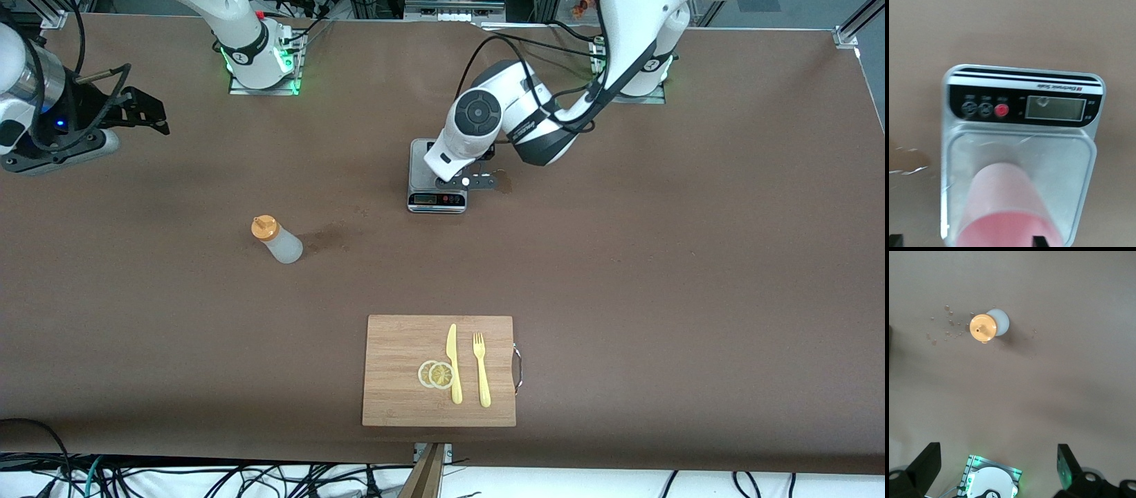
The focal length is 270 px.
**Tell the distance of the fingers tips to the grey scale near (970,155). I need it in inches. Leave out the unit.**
4.1

